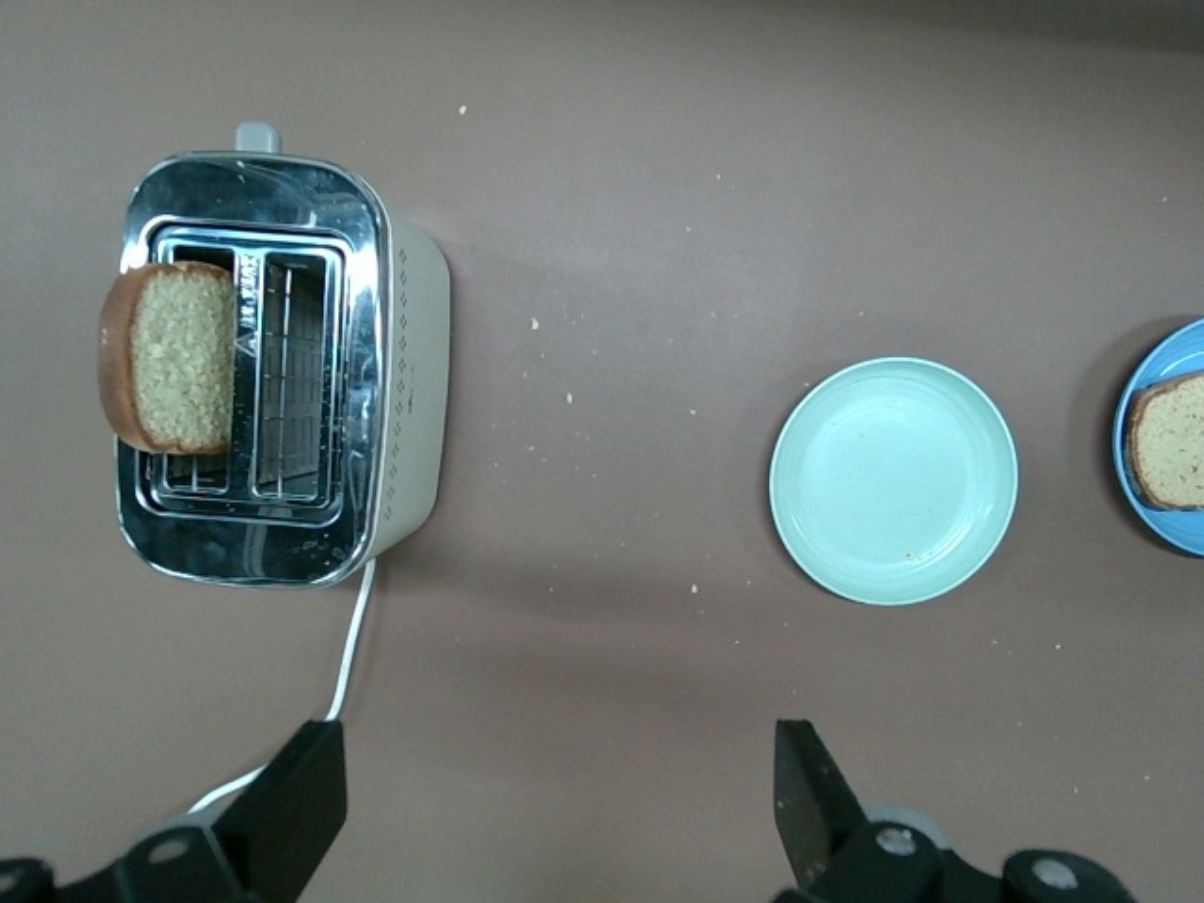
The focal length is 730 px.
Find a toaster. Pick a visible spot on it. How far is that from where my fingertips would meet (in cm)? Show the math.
Where the fingertips would meet: pixel (562, 735), depth ≈ 16.4 cm
Toaster: pixel (324, 480), depth ≈ 41.8 cm
Ahead = object depth - fingertip depth = 41.8 - 16.4 = 25.4 cm
Right of the fingertips ≈ -15.3 cm
Down from the fingertips ≈ -5.0 cm
Straight-line distance = √(ahead² + right² + down²) = √(25.4² + (-15.3)² + (-5.0)²) = 30.1 cm
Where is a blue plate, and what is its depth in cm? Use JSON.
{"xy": [1169, 522], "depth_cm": 58.6}
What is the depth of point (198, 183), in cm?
40.2
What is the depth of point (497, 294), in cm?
58.9
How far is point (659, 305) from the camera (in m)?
0.590
